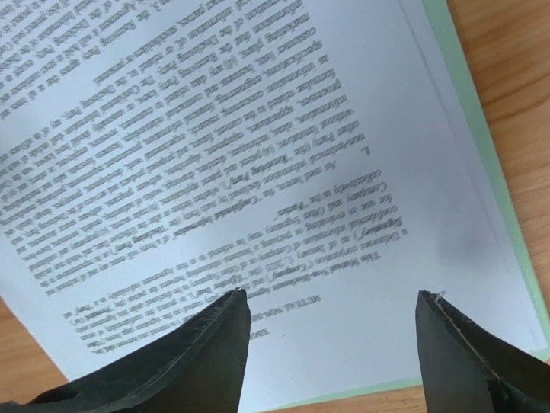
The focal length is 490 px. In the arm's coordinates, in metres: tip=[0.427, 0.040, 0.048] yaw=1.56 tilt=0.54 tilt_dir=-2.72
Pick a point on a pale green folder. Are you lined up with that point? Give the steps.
Pale green folder: pixel (520, 261)
Spot straight below the gripper: (352, 264)
Error right in the image ≈ 0.057 m
Error up in the image ≈ 0.007 m
Image right, in the arm's axes = (cos(yaw), sin(yaw)) = (cos(1.56), sin(1.56)) = (0.011, 1.000)
Image up, in the arm's axes = (-sin(yaw), cos(yaw)) = (-1.000, 0.011)
Move = error right × image right + error up × image up = 0.057 × (0.011, 1.000) + 0.007 × (-1.000, 0.011) = (-0.006, 0.057) m
New position = tip + move = (0.427, 0.040) + (-0.006, 0.057) = (0.421, 0.097) m
Distance to move = √((-0.006)² + 0.057²) = 0.057 m
Lined up (within 0.02 m)? 0.057 ≥ 0.02, so no
